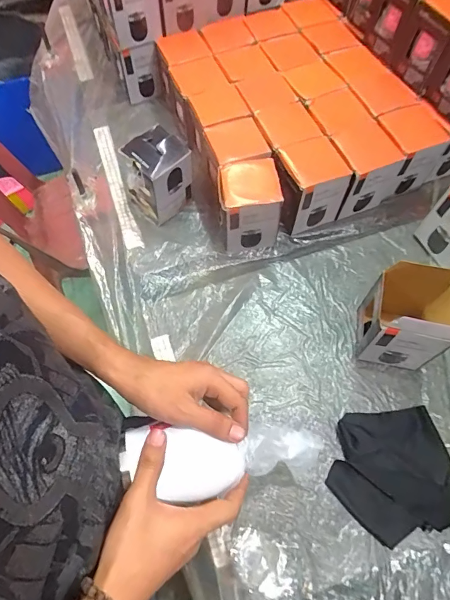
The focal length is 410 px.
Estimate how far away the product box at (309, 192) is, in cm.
69.6
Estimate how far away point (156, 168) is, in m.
0.67
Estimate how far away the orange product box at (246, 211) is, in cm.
67.9
